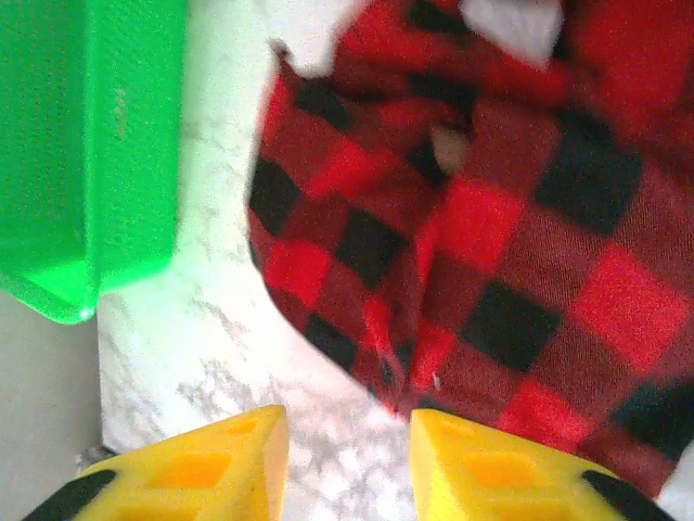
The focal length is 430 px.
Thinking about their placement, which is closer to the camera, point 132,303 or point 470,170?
point 470,170

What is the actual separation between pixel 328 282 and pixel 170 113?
0.237 metres

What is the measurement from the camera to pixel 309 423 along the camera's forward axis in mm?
338

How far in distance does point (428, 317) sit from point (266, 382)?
0.189 meters

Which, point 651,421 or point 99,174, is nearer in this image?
point 651,421

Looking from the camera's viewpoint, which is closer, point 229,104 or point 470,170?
point 470,170

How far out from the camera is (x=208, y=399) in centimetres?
40.8

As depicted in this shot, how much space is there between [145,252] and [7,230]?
0.189 m

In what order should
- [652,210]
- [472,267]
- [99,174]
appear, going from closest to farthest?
[652,210]
[472,267]
[99,174]

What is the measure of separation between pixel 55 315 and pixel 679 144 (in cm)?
43.6

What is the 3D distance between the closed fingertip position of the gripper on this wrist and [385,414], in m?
0.218

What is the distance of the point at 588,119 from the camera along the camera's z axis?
0.649ft

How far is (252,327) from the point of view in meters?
0.366

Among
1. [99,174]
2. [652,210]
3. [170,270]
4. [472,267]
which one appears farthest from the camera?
[170,270]

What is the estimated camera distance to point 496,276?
8.36 inches

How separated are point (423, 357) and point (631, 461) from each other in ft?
0.343

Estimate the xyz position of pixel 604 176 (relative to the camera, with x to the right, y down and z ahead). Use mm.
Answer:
(109, -37, 179)

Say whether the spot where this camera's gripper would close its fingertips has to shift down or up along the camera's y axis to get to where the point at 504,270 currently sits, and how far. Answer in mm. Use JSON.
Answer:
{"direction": "up", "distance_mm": 33}

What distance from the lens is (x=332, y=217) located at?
0.255 metres

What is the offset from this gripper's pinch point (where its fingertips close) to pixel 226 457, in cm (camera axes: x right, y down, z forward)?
(-2.0, -0.4, -2.4)

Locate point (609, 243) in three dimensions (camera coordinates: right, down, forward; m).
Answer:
(0.114, -0.009, 0.183)

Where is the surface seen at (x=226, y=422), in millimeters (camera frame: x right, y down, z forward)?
(-23, 30, 81)

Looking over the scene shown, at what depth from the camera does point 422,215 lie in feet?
0.756

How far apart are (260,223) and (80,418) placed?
0.485 meters

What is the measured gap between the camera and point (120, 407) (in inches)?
19.88

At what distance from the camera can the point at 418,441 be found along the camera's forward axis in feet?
0.269

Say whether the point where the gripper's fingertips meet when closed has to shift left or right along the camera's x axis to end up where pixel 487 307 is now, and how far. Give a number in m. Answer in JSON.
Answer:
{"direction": "right", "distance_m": 0.071}
